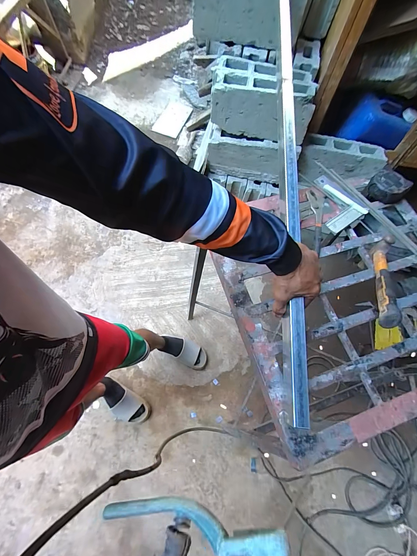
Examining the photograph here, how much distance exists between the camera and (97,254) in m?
1.477

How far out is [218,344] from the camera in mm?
1324

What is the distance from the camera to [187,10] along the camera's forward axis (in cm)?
200.7

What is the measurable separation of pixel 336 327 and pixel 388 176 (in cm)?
42.1

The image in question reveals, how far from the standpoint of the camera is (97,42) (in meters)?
1.924

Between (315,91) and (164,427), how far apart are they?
60.12 inches

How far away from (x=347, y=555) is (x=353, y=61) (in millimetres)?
1968

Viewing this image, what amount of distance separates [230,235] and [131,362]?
58.1cm

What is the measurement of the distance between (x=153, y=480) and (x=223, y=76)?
1650 mm

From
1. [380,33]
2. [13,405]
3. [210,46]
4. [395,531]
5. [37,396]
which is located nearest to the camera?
[13,405]

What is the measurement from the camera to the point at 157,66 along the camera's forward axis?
1877mm

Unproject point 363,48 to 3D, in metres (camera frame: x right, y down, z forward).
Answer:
(0.584, -0.867, 0.950)

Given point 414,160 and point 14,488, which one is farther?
point 414,160

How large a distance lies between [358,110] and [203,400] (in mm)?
1531

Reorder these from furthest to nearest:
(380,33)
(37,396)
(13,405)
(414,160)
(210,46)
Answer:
(210,46), (414,160), (380,33), (37,396), (13,405)

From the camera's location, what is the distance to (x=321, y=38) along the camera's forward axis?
104.5 cm

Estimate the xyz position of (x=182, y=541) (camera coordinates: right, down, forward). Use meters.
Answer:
(-0.021, 0.205, 0.196)

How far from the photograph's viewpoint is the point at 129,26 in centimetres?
191.0

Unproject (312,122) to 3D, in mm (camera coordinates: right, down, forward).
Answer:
(466, -694, 1124)

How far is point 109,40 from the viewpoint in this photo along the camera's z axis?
199.0 centimetres

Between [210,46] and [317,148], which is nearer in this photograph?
[317,148]

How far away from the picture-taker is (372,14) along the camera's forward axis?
839 millimetres

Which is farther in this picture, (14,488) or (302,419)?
(14,488)
